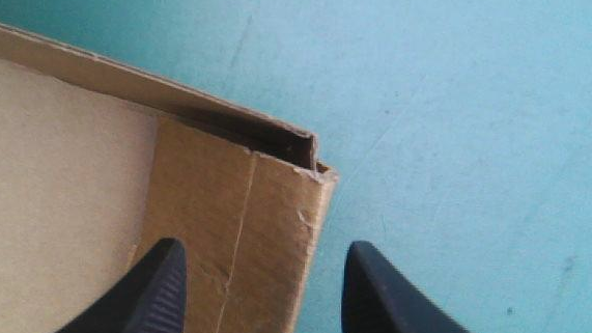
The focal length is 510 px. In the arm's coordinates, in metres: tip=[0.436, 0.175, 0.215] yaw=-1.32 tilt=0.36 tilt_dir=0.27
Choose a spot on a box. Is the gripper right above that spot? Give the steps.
Box: at (72, 158)
Going straight down, the gripper lands at: (264, 251)
Error right in the image ~ -0.091 m
Error up in the image ~ 0.022 m
Image right, in the arm's axes = (cos(yaw), sin(yaw)) = (cos(-1.32), sin(-1.32)) = (0.248, -0.969)
Image up, in the arm's axes = (-sin(yaw), cos(yaw)) = (0.969, 0.248)
Move = error right * image right + error up * image up = -0.091 * (0.248, -0.969) + 0.022 * (0.969, 0.248) = (-0.001, 0.094) m
Target = tip + move = (0.436, 0.175) + (-0.001, 0.094) = (0.435, 0.269) m
Distance to move = sqrt((-0.001)**2 + 0.094**2) = 0.094 m
Lined up (within 0.02 m)? 0.094 >= 0.02, so no
